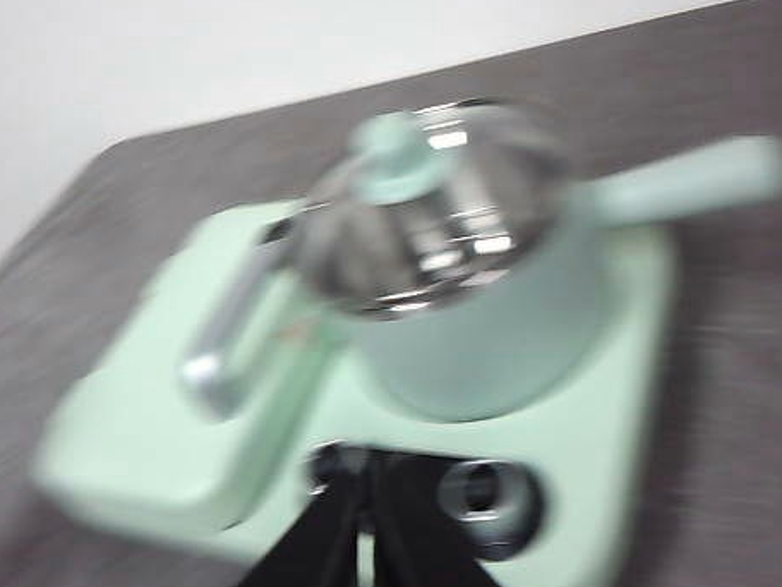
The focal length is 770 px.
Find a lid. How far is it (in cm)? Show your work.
Location: (445, 191)
Endpoints: (295, 247), (567, 157)
Size in the image = √((567 - 295)² + (247 - 157)²) = 287 px
Actual size ≈ 14.6 cm
Depth = focal length · actual size / size in the image = 770 · 14.6 / 287 = 39.2 cm
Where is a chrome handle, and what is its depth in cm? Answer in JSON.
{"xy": [204, 378], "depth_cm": 41.4}
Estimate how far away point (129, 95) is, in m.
1.04
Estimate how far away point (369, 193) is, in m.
0.38
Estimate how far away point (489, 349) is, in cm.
35.8
